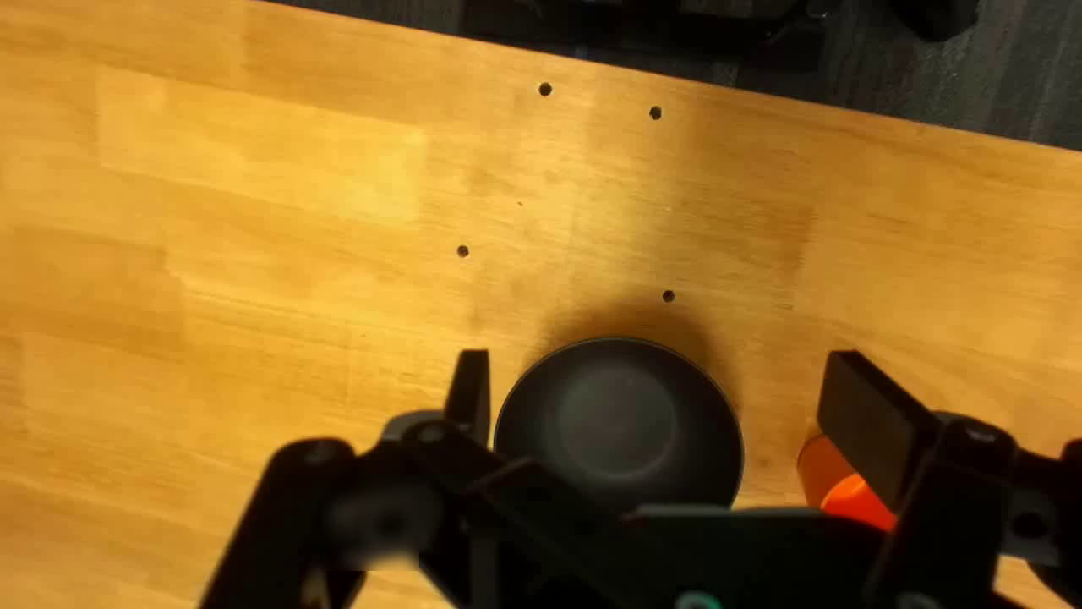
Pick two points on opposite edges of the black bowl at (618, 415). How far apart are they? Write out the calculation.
Real size: about 16.3 cm
Edges: (526, 373), (739, 478)
Size in pixels = sqrt((739 - 526)^2 + (478 - 373)^2) = 237 px
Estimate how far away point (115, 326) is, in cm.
53.2
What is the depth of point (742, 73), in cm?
118.0
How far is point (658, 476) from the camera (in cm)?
48.9
